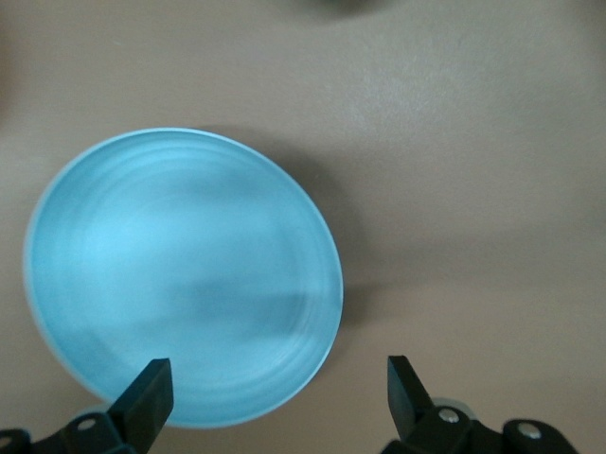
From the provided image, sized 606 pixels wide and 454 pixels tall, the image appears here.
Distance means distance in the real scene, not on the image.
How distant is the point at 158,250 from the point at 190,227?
27 millimetres

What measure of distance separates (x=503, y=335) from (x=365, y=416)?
117mm

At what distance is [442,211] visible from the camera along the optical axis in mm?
237

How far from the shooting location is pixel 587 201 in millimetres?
231

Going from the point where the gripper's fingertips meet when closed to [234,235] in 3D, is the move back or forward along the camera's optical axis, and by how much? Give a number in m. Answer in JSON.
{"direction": "forward", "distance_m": 0.078}

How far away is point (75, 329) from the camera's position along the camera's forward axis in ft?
0.826

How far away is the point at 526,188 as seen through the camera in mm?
231

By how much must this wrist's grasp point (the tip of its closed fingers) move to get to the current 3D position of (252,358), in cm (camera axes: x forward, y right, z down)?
(9.3, -2.7, 3.2)

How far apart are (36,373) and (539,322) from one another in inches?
14.62

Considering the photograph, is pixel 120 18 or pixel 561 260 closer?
pixel 120 18

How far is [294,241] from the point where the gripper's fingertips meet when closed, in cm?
8.9

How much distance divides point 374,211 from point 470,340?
11.8 cm

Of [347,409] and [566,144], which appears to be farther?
[347,409]

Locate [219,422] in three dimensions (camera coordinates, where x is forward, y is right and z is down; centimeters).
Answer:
(25.7, -6.1, 13.7)

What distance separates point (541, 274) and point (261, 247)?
188 mm

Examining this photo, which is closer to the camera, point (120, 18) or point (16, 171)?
point (120, 18)

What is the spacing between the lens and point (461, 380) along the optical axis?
0.872 ft

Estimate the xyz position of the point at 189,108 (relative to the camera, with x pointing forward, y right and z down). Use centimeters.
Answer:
(22.7, -7.2, -7.5)

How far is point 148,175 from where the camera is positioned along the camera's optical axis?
0.759 ft

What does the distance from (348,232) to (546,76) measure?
0.491 feet

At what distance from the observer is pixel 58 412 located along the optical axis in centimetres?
28.4

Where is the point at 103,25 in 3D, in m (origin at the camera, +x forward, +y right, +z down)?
(0.217, -0.121, -0.122)

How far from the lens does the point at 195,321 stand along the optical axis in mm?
255

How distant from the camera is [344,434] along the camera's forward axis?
0.280 m

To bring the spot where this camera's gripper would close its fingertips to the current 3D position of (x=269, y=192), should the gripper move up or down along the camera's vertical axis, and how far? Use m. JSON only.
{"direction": "up", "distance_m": 0.082}
